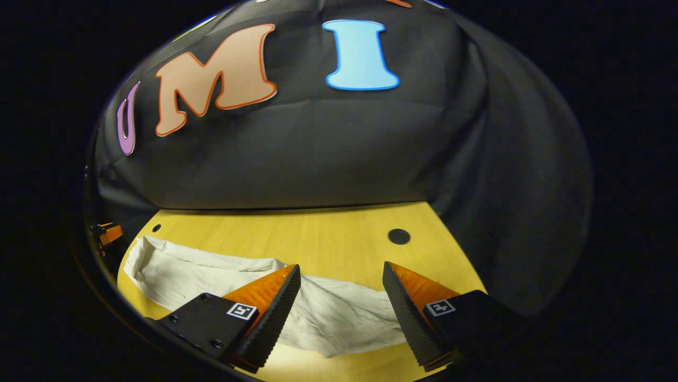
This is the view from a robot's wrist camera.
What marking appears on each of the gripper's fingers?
Each finger bears a small square black-and-white marker.
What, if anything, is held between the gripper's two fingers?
The gripper's fingers are open, and nothing appears to be held between them.
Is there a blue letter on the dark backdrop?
Yes, there is.
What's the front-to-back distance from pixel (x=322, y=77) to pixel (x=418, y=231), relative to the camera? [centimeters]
7.4 centimetres.
